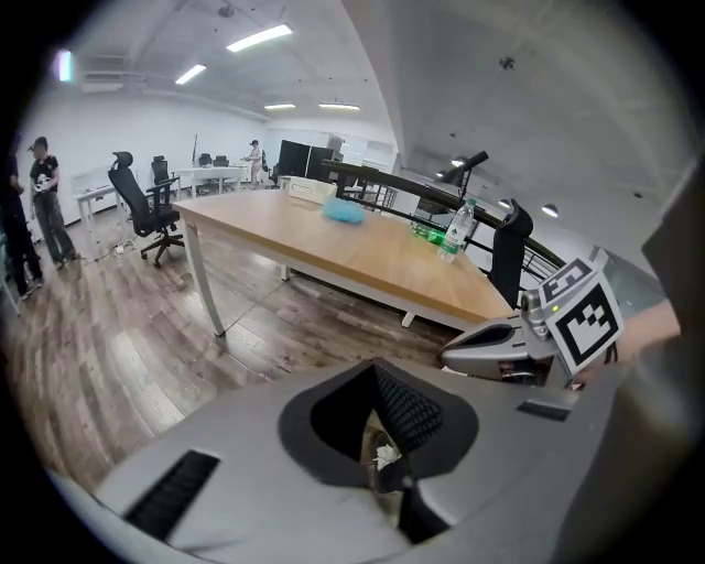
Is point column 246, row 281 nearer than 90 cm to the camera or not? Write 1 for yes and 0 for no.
0
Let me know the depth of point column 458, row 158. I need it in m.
roughly 3.186 m
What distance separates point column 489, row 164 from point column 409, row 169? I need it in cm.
roughly 279.9 cm
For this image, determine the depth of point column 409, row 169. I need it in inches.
roughly 213.6 in
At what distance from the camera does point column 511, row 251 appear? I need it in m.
roughly 0.715 m
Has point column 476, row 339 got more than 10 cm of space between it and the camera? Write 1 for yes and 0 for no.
1
